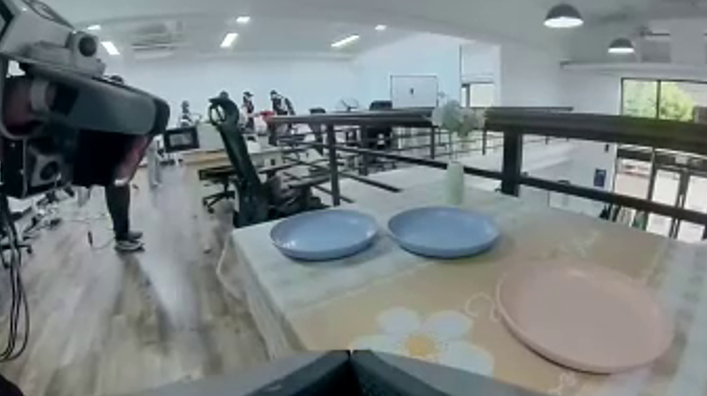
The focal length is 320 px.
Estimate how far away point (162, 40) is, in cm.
449.3
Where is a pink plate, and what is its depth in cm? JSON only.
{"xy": [584, 317], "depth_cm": 37.6}
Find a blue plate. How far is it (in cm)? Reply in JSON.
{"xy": [319, 233], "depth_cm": 76.1}
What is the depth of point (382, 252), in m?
0.648
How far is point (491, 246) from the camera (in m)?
0.639
